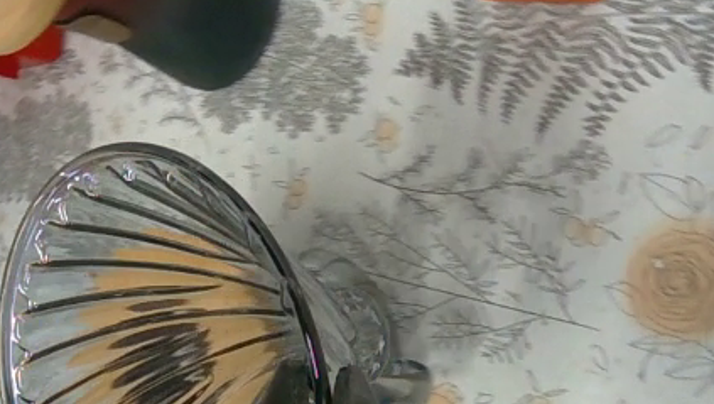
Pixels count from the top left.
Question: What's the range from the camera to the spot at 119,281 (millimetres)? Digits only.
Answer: 186

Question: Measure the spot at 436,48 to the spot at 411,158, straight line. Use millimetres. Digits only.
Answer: 52

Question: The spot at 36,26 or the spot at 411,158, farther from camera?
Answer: spot at 411,158

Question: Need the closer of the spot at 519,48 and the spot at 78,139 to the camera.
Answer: spot at 519,48

